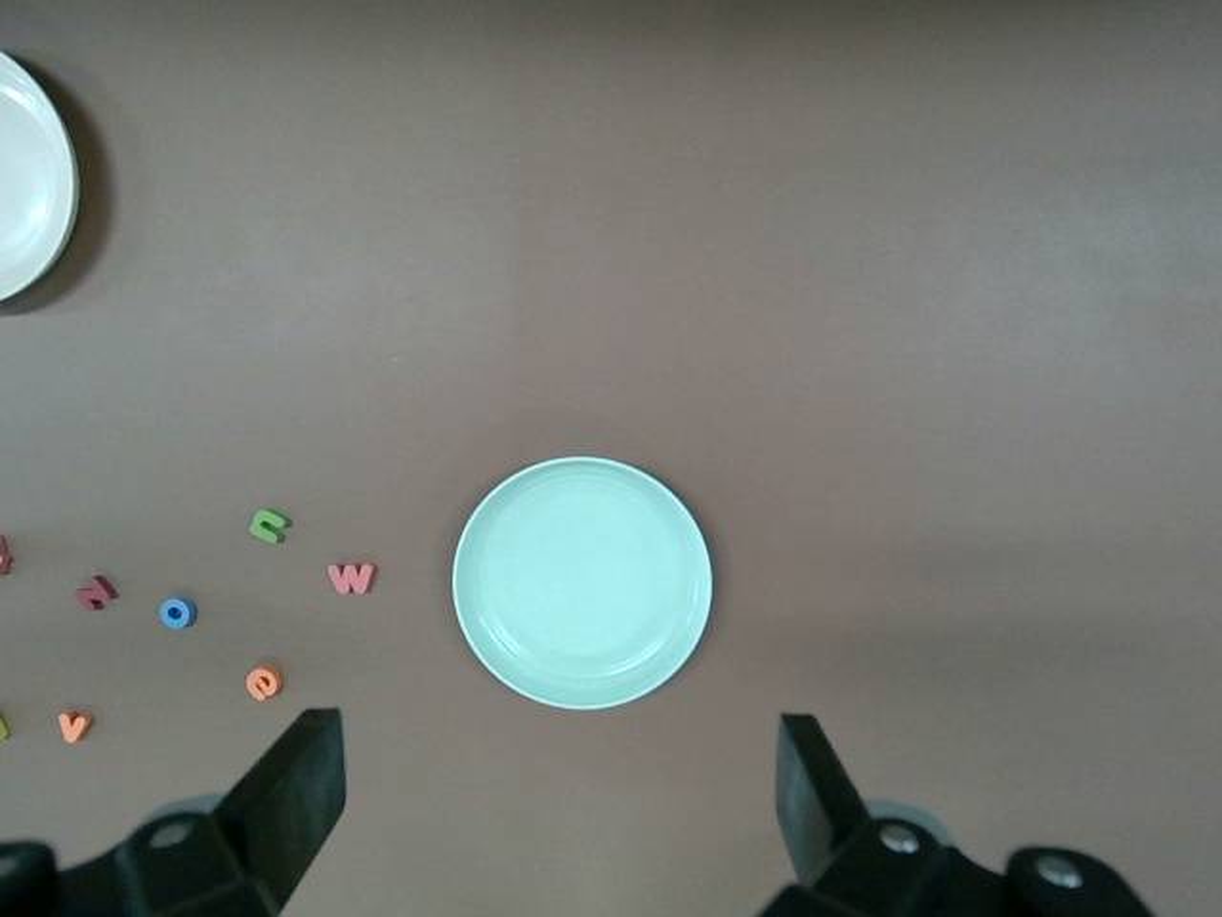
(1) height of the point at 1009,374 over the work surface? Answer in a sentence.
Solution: It's 0.0 inches up.
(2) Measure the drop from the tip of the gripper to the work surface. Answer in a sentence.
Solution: I'd estimate 16.3 inches.
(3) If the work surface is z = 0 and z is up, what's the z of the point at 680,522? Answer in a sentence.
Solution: It's 0.7 inches up.
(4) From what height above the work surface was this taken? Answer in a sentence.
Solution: It's 22.4 inches up.
